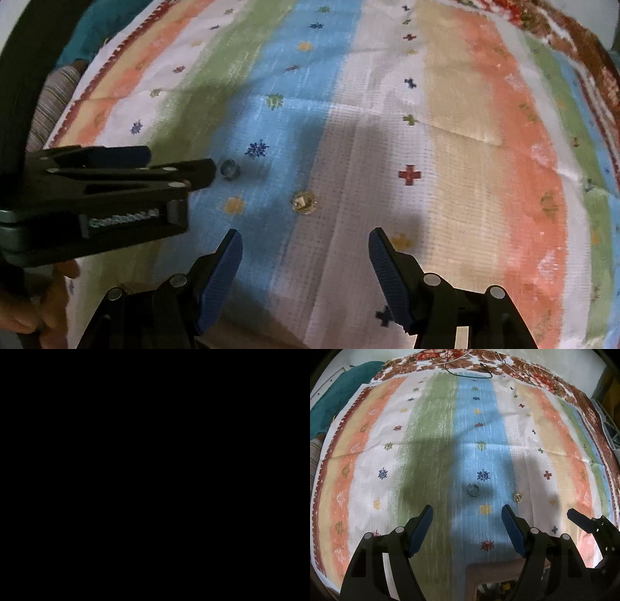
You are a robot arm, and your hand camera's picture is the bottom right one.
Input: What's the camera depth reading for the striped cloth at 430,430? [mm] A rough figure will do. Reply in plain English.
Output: Somewhere near 227 millimetres.
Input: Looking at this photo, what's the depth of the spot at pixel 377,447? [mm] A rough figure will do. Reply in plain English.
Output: Its depth is about 200 millimetres.
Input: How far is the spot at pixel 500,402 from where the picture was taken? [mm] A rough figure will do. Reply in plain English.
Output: The depth is 286 millimetres.
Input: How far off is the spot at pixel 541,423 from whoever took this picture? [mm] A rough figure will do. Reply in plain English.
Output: 277 millimetres, roughly.
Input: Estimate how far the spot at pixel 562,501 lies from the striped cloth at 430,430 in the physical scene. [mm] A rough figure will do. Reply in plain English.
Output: 326 millimetres or so.
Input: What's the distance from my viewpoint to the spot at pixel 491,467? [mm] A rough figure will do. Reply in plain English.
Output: I'd estimate 210 millimetres.
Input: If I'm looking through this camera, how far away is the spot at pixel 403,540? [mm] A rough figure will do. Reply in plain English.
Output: Approximately 65 millimetres.
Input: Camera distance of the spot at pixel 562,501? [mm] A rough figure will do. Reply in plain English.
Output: Close to 196 millimetres.
